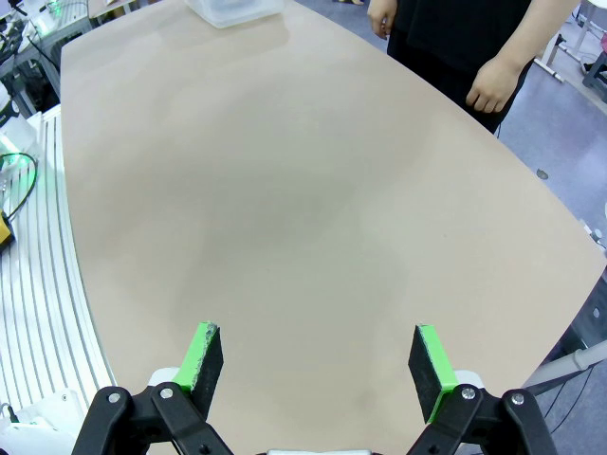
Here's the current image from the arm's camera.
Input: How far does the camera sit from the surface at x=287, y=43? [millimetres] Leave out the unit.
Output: 599
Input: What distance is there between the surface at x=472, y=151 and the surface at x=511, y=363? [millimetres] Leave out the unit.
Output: 298
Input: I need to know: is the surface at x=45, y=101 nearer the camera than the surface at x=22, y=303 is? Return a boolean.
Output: False
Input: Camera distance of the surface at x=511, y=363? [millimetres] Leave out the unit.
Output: 295
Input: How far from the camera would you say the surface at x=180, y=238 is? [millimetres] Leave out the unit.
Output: 377
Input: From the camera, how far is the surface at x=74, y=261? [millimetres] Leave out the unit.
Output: 521
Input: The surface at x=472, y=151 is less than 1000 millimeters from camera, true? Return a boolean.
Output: True
